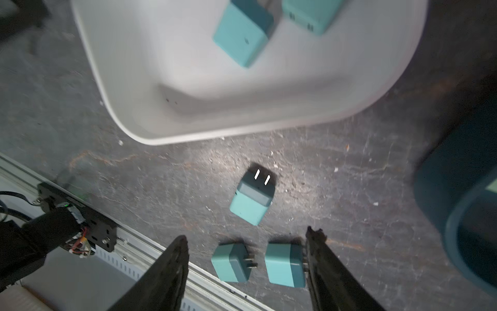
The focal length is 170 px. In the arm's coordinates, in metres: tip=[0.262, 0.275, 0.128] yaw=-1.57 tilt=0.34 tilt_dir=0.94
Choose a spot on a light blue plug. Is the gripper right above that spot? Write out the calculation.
Light blue plug: at (240, 36)
Spot straight below the gripper: (274, 171)
Offset right in the picture ≈ -0.034 m
Offset up in the picture ≈ 0.128 m
Picture right, in the arm's axes = (cos(yaw), sin(yaw)) = (cos(-1.57), sin(-1.57)) = (0.001, -1.000)
Picture up, in the arm's axes = (-sin(yaw), cos(yaw)) = (1.000, 0.001)
Move = offset right × picture right + offset up × picture up = -0.034 × (0.001, -1.000) + 0.128 × (1.000, 0.001) = (0.128, 0.034) m
Target = tip + move = (0.262, 0.275) + (0.128, 0.034) = (0.390, 0.309) m
Distance to move = √(0.128² + 0.034²) = 0.132 m
Lined up (within 0.02 m)? 0.132 ≥ 0.02, so no
